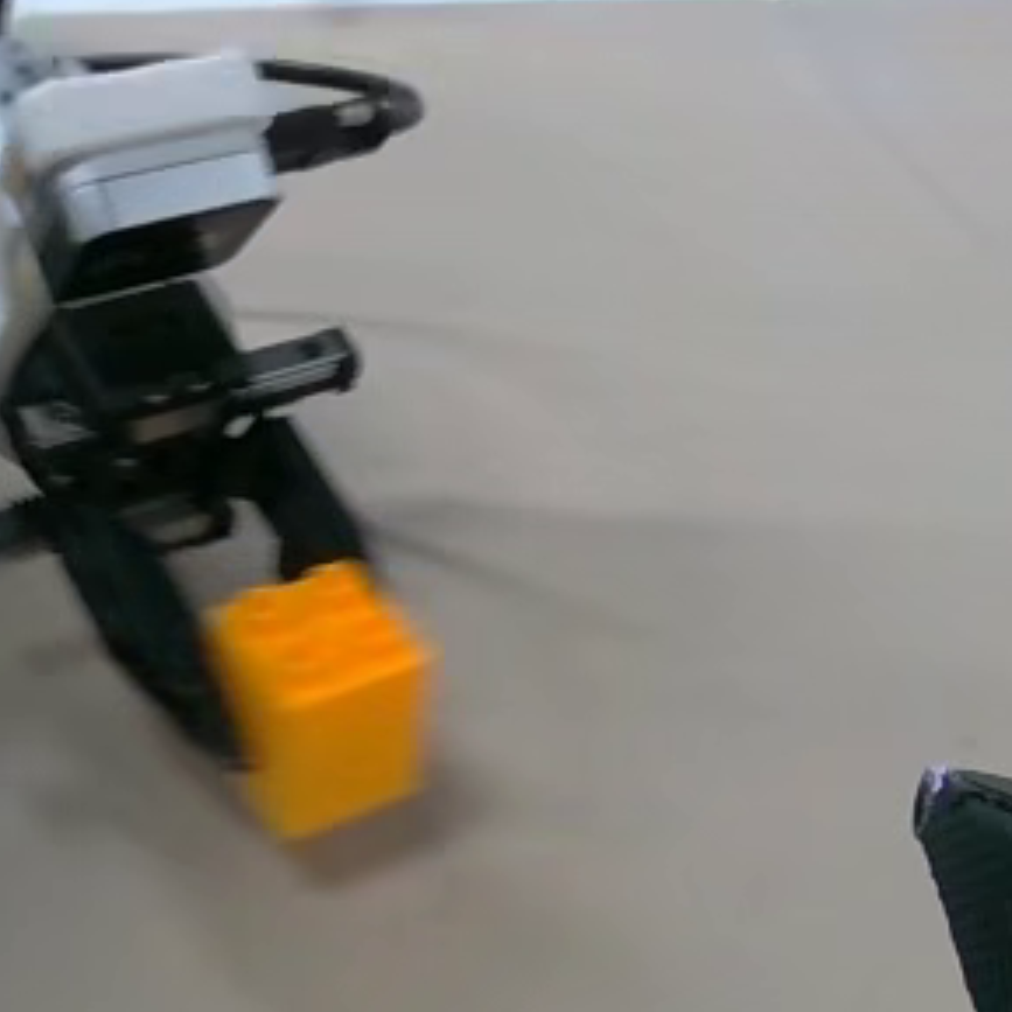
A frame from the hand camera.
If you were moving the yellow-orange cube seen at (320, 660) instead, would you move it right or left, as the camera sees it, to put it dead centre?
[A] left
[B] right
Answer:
B
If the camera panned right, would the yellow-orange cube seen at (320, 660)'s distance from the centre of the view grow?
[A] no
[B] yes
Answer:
B
